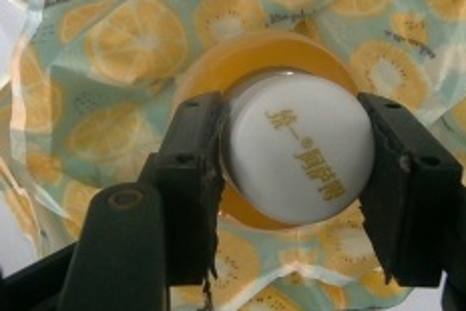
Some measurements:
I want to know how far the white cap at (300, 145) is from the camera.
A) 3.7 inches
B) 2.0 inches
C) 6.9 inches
A
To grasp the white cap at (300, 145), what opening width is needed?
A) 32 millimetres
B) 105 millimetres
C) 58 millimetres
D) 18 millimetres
A
